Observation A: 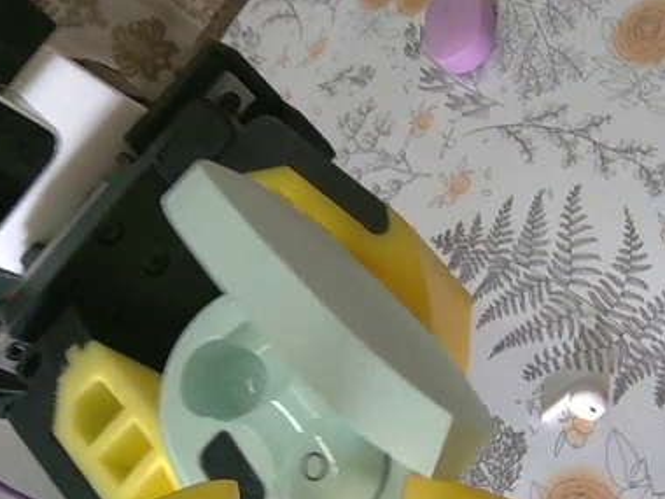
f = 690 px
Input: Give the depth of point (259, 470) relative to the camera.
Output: Maybe 110 mm.
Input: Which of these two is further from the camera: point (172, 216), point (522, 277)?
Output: Point (522, 277) lies farther out.
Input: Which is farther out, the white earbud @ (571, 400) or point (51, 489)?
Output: Point (51, 489), it's more distant.
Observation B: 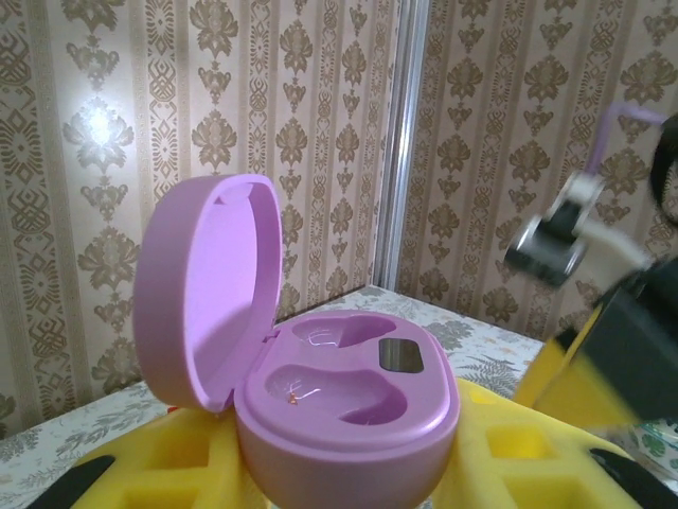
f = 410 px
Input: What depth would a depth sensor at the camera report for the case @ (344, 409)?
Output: Close to 72 mm.
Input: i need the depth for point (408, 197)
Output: I'd say 876 mm.
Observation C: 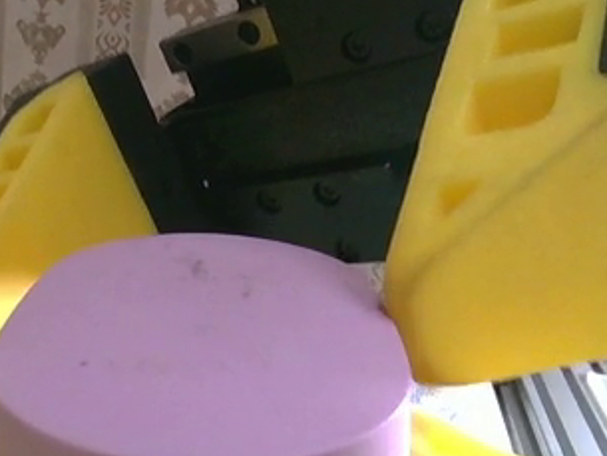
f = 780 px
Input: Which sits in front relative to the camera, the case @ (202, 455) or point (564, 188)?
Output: Closer: the case @ (202, 455)
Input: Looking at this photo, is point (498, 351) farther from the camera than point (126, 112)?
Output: No
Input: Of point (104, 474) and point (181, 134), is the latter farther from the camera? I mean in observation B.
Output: Yes
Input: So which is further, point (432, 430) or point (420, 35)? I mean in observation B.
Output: Probably point (420, 35).
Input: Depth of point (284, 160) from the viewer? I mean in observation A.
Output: Point (284, 160) sits about 136 mm away.
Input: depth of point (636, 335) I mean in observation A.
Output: Close to 322 mm.
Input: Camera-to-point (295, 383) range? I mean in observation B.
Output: Around 76 mm.
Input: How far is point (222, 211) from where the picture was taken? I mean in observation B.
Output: Approximately 86 mm.
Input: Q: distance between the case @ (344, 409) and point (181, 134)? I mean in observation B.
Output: Around 502 mm.
